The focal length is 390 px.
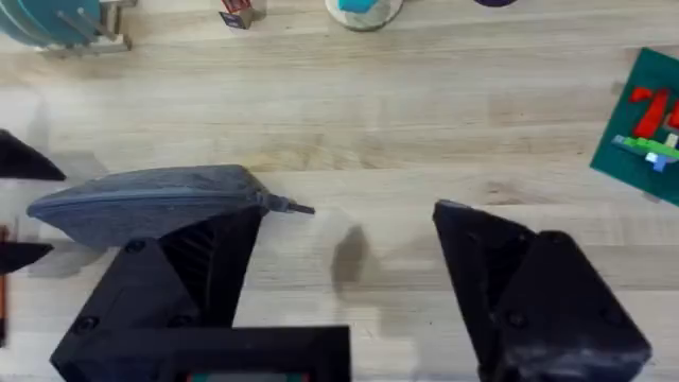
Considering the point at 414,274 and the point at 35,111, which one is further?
the point at 35,111

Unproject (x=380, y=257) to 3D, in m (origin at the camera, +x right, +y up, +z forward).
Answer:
(0.039, -0.079, 0.426)

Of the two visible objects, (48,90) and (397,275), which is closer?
(397,275)

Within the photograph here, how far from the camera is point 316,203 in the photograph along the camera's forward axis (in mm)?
446

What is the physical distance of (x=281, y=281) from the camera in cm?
43.1

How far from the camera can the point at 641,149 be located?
0.404 m

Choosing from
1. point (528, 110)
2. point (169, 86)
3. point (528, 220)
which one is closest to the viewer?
point (528, 220)

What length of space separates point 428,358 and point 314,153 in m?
0.255

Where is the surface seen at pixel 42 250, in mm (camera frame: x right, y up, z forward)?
(-314, -68, 402)

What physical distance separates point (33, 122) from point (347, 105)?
0.415 meters

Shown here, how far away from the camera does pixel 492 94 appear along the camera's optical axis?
45.4 cm

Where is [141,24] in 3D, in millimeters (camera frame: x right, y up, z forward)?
(-276, 219, 526)

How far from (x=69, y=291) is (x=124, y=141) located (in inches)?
7.42

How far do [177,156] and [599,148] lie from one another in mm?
489

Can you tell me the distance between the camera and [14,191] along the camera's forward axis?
49.0 centimetres

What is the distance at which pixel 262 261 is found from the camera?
43.8cm

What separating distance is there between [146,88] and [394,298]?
15.99 inches

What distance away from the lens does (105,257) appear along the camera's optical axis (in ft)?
1.505

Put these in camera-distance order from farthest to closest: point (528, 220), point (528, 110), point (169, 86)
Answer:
1. point (169, 86)
2. point (528, 110)
3. point (528, 220)

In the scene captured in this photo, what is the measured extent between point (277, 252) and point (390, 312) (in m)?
0.141

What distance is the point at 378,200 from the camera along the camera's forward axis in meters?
0.440

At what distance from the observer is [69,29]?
0.475m

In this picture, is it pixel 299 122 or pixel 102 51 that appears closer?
pixel 299 122
